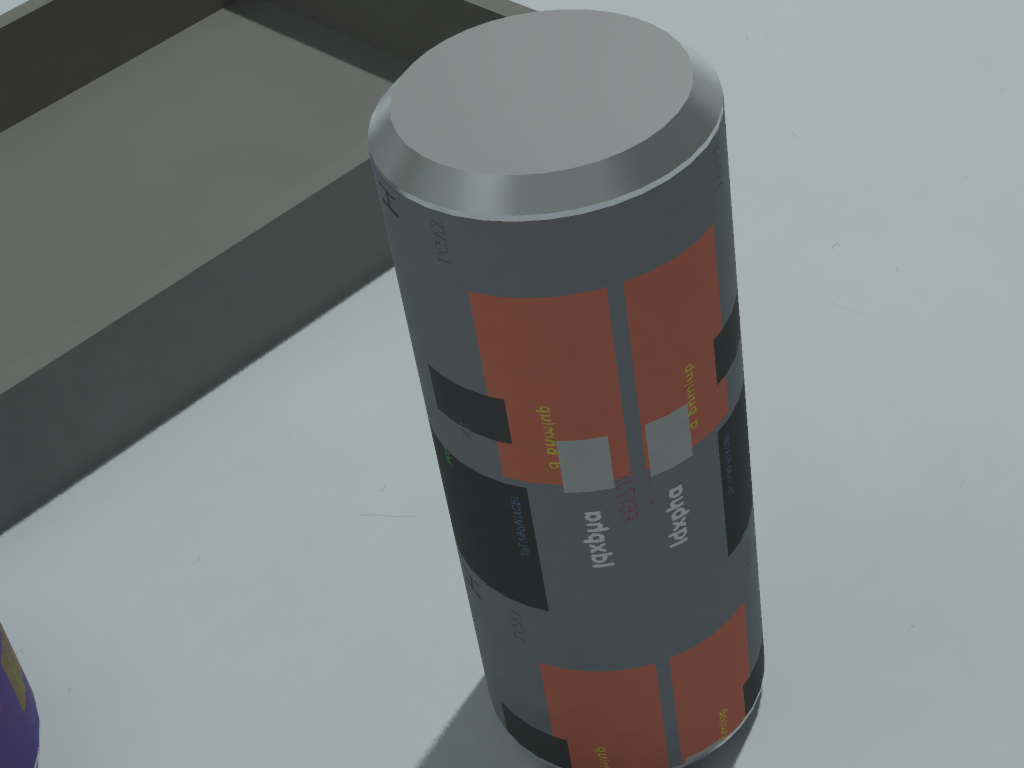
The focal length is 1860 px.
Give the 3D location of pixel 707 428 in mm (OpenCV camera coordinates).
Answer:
(31, 7, 293)

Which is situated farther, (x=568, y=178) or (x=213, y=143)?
(x=213, y=143)

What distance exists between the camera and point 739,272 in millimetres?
452

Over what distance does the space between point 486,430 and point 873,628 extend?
11.2 centimetres

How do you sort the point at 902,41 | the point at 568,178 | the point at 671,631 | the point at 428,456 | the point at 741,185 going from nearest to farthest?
1. the point at 568,178
2. the point at 671,631
3. the point at 428,456
4. the point at 741,185
5. the point at 902,41

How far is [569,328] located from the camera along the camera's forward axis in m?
0.27

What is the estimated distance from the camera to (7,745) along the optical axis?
13.59 inches

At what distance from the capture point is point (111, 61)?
562 millimetres

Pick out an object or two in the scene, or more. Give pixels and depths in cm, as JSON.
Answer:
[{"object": "can", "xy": [583, 375], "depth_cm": 27.5}]

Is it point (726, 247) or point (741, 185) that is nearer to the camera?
point (726, 247)

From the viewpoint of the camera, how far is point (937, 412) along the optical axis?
15.94 inches

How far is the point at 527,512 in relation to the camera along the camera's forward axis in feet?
0.97

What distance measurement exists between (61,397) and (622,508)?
6.68 inches

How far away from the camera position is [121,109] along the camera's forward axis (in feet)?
1.79

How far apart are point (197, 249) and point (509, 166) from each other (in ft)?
0.62

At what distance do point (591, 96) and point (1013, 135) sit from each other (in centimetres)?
24.2

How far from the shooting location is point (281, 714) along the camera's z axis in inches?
14.38

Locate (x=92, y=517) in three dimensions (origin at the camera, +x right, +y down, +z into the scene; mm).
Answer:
(-94, 30, 416)
